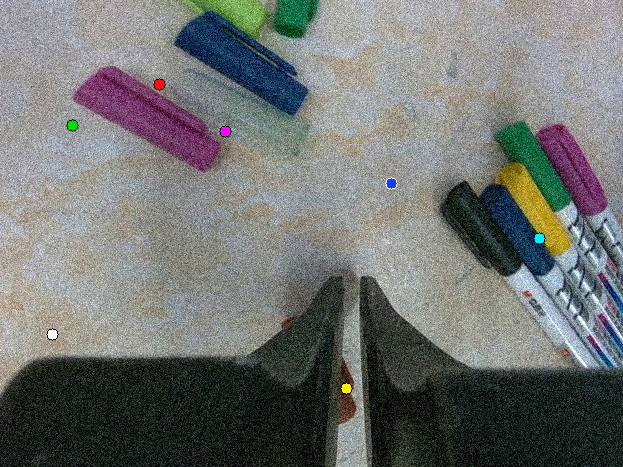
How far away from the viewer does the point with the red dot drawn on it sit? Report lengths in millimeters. 137 millimeters
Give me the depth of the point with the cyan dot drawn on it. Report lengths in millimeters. 161 millimeters
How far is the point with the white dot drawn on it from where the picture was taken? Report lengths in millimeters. 135 millimeters
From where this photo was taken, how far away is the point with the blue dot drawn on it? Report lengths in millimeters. 155 millimeters
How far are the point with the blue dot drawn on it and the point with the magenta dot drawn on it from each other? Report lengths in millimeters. 62 millimeters
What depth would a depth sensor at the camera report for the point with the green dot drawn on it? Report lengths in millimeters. 133 millimeters
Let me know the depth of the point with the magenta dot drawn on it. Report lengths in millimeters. 138 millimeters
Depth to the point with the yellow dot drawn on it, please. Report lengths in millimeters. 149 millimeters
